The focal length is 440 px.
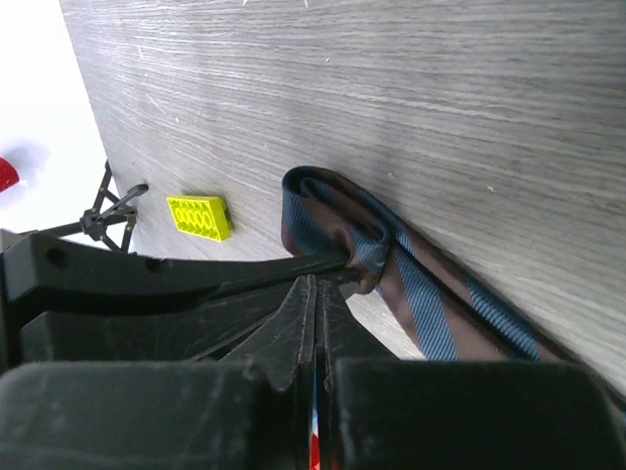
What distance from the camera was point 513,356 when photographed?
0.498 ft

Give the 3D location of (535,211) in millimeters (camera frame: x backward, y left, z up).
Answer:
(-134, -70, 7)

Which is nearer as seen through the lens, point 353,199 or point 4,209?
point 353,199

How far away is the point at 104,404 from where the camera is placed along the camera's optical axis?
0.105 ft

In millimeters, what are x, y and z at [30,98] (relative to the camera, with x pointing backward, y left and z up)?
(-591, 379, 183)

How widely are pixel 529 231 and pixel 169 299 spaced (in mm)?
121

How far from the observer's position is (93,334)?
12.6 cm

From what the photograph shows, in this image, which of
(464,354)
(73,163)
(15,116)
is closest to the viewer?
(464,354)

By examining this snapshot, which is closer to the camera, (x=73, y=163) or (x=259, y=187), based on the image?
(x=259, y=187)

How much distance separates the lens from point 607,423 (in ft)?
0.100

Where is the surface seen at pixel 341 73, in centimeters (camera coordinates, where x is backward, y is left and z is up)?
(-18.1, -1.2, 6.7)

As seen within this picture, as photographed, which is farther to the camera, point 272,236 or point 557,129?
point 272,236

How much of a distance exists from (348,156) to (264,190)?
0.089 metres

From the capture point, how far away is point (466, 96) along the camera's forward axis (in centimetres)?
13.9

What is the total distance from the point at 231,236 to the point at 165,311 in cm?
19.5

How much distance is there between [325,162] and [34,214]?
597 millimetres

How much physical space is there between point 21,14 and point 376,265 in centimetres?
61.5

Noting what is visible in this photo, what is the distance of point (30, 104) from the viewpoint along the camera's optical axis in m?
0.593

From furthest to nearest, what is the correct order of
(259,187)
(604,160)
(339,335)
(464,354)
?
(259,187) → (464,354) → (604,160) → (339,335)

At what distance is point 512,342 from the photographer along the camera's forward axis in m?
0.153

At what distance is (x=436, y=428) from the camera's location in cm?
3.0

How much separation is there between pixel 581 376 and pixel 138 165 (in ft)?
1.653

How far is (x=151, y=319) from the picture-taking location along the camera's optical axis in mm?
141
